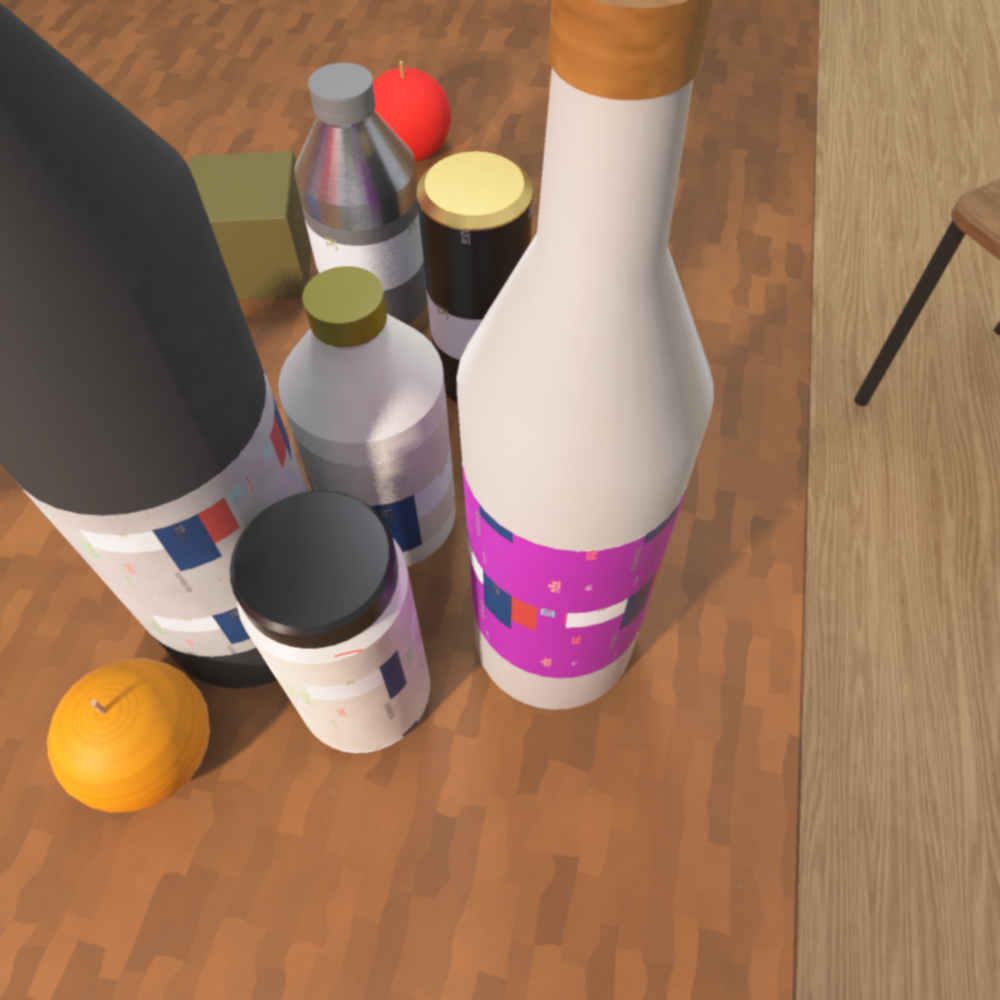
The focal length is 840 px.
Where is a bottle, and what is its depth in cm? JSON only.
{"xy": [371, 409], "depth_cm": 33.0}
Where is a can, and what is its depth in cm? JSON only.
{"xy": [469, 245], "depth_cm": 37.7}
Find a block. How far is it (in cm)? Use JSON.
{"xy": [256, 221], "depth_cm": 47.8}
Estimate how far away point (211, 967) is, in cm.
33.1
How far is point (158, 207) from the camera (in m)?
0.209
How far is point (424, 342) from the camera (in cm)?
35.4
